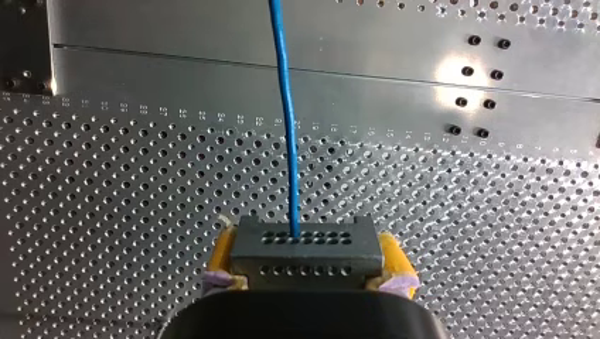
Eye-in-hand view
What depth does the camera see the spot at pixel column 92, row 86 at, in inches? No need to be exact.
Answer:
17
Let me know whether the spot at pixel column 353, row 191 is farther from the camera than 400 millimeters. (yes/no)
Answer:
Yes
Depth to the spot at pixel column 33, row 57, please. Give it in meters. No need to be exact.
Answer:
0.42
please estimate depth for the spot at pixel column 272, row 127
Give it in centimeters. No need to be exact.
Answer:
45
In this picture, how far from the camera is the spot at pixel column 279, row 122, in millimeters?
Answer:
448
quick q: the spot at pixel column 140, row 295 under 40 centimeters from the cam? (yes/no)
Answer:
No
